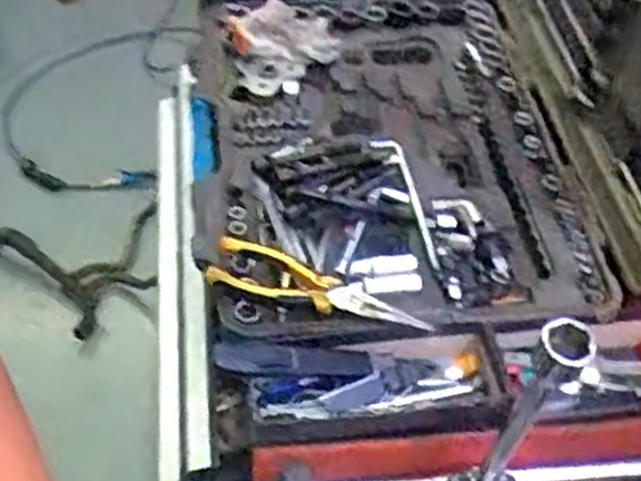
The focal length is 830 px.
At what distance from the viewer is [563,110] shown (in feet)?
2.836

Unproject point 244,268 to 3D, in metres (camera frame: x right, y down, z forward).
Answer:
(-0.067, 0.025, 0.720)

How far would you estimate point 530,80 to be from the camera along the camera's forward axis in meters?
0.906

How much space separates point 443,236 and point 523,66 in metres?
0.270

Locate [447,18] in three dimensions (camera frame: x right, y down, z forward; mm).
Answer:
(154, -268, 1020)

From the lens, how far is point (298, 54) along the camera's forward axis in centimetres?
91.8

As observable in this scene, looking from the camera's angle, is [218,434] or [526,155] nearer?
[218,434]

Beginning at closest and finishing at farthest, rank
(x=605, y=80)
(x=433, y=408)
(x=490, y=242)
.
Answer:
(x=433, y=408)
(x=490, y=242)
(x=605, y=80)

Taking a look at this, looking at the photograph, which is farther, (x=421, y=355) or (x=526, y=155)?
(x=526, y=155)

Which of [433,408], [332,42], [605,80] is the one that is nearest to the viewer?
[433,408]

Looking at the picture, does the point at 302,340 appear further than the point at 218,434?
No

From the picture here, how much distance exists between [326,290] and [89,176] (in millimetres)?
1579

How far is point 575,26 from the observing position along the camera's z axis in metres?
0.884

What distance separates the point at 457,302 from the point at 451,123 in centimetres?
25.4

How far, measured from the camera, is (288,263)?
703 millimetres

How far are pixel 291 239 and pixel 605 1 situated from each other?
0.408 meters

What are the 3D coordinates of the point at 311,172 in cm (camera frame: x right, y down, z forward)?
(-0.9, -6.5, 79.0)

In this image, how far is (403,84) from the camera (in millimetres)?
941

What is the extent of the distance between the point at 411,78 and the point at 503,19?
14.3 cm

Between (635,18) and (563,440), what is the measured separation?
1.356 feet

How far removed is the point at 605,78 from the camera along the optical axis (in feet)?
2.758

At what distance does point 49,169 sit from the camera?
218.2cm

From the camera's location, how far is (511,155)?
881 mm
